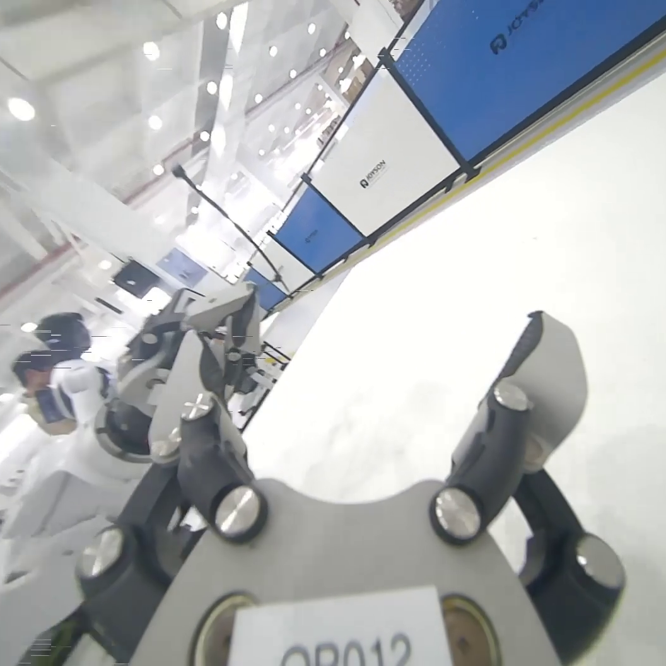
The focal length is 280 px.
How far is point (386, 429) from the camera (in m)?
0.300
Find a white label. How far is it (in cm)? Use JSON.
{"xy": [386, 627], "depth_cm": 4.5}
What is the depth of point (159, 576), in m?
0.060
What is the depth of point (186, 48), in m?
3.253
